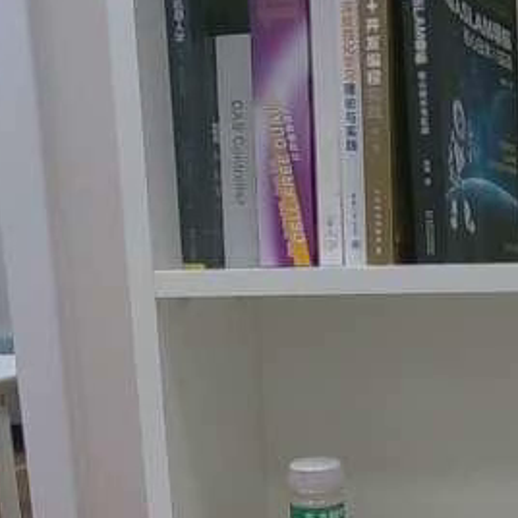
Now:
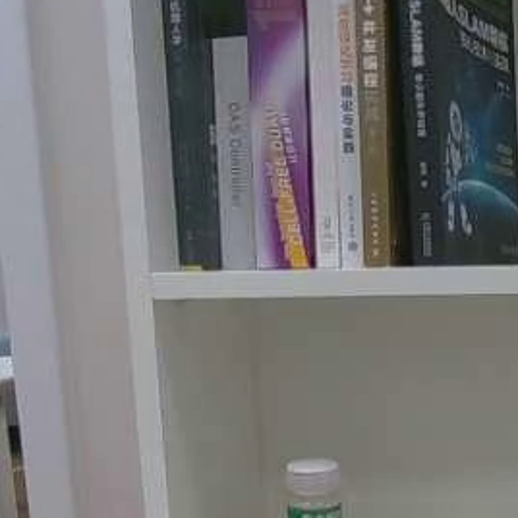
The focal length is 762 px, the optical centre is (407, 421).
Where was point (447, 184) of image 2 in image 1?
[450, 182]
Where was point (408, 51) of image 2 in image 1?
[412, 48]
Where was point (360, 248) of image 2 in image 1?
[363, 246]
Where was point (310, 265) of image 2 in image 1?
[313, 263]
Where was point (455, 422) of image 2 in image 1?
[457, 420]
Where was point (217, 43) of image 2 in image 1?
[220, 41]
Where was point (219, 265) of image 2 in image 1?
[222, 263]
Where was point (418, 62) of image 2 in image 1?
[421, 60]
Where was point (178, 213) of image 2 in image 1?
[181, 211]
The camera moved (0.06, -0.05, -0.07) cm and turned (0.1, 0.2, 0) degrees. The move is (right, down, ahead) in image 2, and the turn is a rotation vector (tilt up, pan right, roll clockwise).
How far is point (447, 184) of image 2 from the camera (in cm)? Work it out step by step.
Match in image 1: (450, 182)
Lens distortion: small
Corrected for the turn = (450, 182) rotated by (-0.1, -0.2, 0) degrees = (447, 184)
Disparity in x = 447 - 447 = 0 px, too small to triangulate
Depth by eye: about 54.4 cm
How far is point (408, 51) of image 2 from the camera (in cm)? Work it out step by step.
Match in image 1: (412, 48)
Lens distortion: small
Corrected for the turn = (412, 48) rotated by (-0.1, -0.2, 0) degrees = (409, 50)
Disparity in x = 409 - 408 = 1 px, too small to triangulate
Depth by eye: about 51.3 cm
